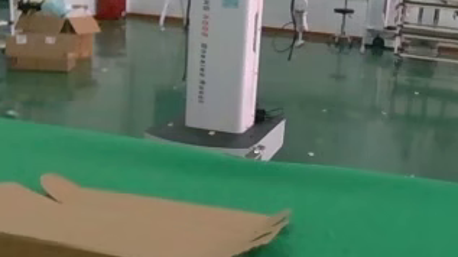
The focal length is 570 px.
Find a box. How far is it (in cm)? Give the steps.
Pixel: (49, 44)
Opposite edges: (8, 41), (93, 44)
Span in the image = √((93 - 8)² + (44 - 41)²) = 85 px
Physical span ≈ 73.9 cm
Depth = focal length × physical span / span in the image = 570 × 73.9 / 85 = 495.6 cm
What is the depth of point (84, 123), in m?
3.611
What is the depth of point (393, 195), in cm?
74.1
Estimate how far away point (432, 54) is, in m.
6.100
